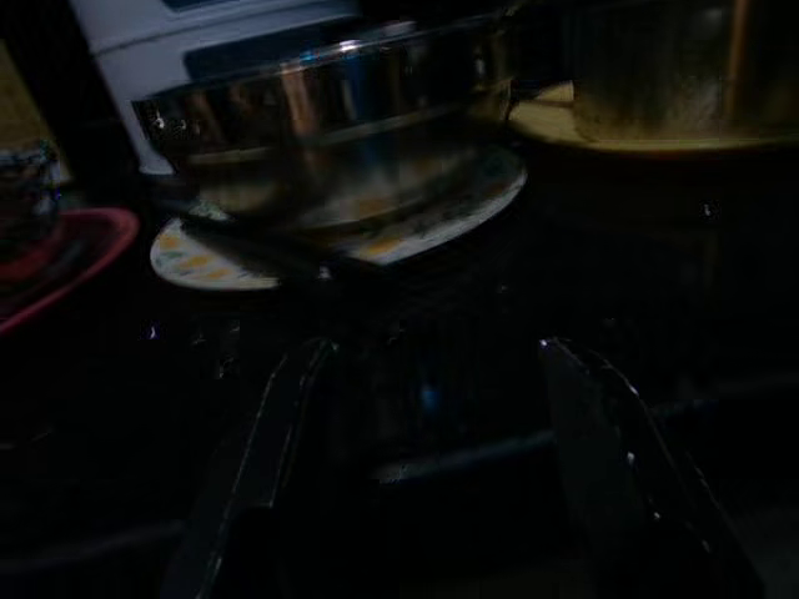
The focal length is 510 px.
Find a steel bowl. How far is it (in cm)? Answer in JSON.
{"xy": [351, 131], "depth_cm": 19.1}
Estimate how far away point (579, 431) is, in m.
0.085
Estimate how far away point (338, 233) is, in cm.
22.7
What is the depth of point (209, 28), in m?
0.359
